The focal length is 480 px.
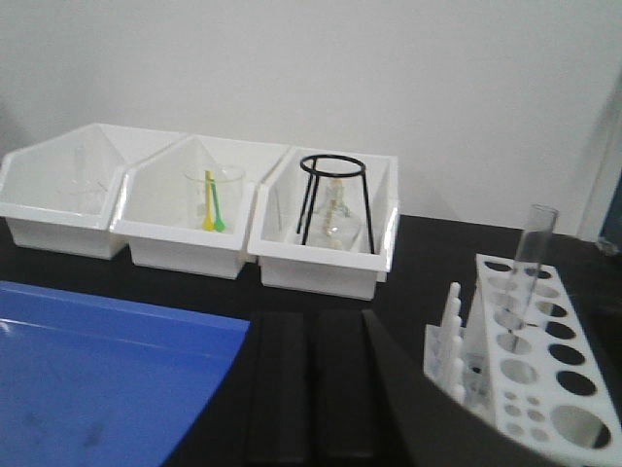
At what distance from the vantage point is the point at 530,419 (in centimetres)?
27.3

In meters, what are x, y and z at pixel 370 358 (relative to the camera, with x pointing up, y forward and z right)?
(-0.028, 0.096, 0.012)

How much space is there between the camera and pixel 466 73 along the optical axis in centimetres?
68.2

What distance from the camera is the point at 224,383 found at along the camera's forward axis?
0.089 metres

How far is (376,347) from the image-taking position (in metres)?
0.097

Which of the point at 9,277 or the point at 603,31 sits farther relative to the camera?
the point at 603,31

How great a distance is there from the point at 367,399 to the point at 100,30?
80.8 cm

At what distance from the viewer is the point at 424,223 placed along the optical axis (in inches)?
29.71

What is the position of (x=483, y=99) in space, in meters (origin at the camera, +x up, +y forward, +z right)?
(0.172, 0.692, 0.246)

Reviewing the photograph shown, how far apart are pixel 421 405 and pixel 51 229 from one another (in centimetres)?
59.7

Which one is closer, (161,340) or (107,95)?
(161,340)

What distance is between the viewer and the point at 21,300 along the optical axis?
45.8 centimetres

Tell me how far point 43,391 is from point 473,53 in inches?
25.23

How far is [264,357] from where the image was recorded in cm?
9.7

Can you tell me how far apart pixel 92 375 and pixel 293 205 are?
33.5 centimetres

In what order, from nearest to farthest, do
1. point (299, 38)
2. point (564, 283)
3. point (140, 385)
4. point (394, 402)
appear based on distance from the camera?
1. point (394, 402)
2. point (140, 385)
3. point (564, 283)
4. point (299, 38)

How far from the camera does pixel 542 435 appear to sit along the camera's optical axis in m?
0.264
